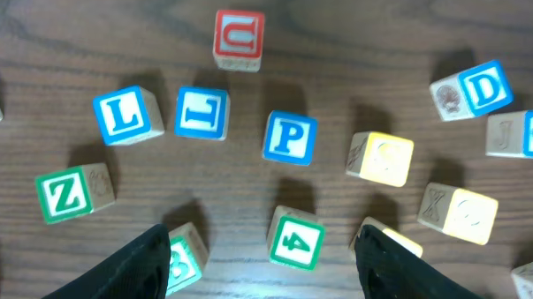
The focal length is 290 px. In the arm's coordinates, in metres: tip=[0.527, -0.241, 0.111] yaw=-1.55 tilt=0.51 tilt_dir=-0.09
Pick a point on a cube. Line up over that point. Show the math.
Cube: at (75, 191)
Spot straight below the gripper: (250, 194)
Offset right in the image: about -0.107 m
Offset up in the image: about 0.004 m
Image right, in the arm's axes = (cos(yaw), sin(yaw)) = (cos(-1.55), sin(-1.55)) = (0.021, -1.000)
Image up, in the arm's axes = (-sin(yaw), cos(yaw)) = (1.000, 0.021)
Move = offset right * image right + offset up * image up = -0.107 * (0.021, -1.000) + 0.004 * (1.000, 0.021) = (0.002, 0.107) m
Target = tip + move = (0.527, -0.241) + (0.002, 0.107) = (0.529, -0.134) m
Distance to move = sqrt(0.002^2 + 0.107^2) = 0.107 m
Lined up before moving (within 0.02 m)? 0.107 >= 0.02, so no
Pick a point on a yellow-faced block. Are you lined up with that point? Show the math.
Yellow-faced block: at (379, 157)
Spot straight below the gripper: (250, 194)
Offset right in the image: about 0.082 m
Offset up in the image: about 0.027 m
Image right, in the arm's axes = (cos(yaw), sin(yaw)) = (cos(-1.55), sin(-1.55)) = (0.021, -1.000)
Image up, in the arm's axes = (-sin(yaw), cos(yaw)) = (1.000, 0.021)
Move = offset right * image right + offset up * image up = 0.082 * (0.021, -1.000) + 0.027 * (1.000, 0.021) = (0.029, -0.081) m
Target = tip + move = (0.527, -0.241) + (0.029, -0.081) = (0.556, -0.322) m
Distance to move = sqrt(0.029^2 + (-0.081)^2) = 0.086 m
Lined up (within 0.02 m)? 0.086 >= 0.02, so no
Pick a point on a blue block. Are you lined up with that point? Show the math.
Blue block: at (291, 127)
Spot straight below the gripper: (250, 194)
Offset right in the image: about 0.025 m
Offset up in the image: about 0.045 m
Image right, in the arm's axes = (cos(yaw), sin(yaw)) = (cos(-1.55), sin(-1.55)) = (0.021, -1.000)
Image up, in the arm's axes = (-sin(yaw), cos(yaw)) = (1.000, 0.021)
Move = offset right * image right + offset up * image up = 0.025 * (0.021, -1.000) + 0.045 * (1.000, 0.021) = (0.046, -0.024) m
Target = tip + move = (0.527, -0.241) + (0.046, -0.024) = (0.573, -0.265) m
Distance to move = sqrt(0.046^2 + (-0.024)^2) = 0.052 m
Lined up (within 0.02 m)? 0.052 >= 0.02, so no
